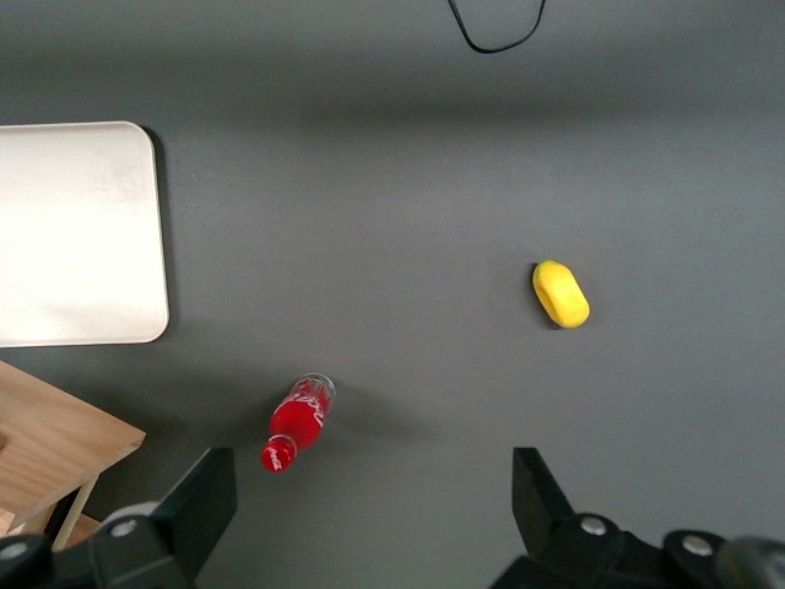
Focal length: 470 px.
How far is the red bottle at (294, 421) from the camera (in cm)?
49.8
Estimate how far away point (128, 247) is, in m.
0.58
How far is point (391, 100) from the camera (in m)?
0.57
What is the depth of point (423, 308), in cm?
59.4
